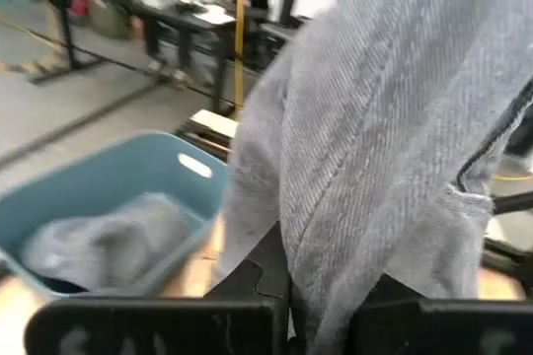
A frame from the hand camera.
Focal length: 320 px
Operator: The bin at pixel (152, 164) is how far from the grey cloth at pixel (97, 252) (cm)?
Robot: 21.4 cm.
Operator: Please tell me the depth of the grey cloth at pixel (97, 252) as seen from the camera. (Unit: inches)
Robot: 13.2 in.
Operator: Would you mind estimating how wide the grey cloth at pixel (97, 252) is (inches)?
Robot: 3.3 in.
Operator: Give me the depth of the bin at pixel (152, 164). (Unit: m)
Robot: 0.522 m.
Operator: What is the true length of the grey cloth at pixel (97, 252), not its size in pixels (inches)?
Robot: 8.4 in.
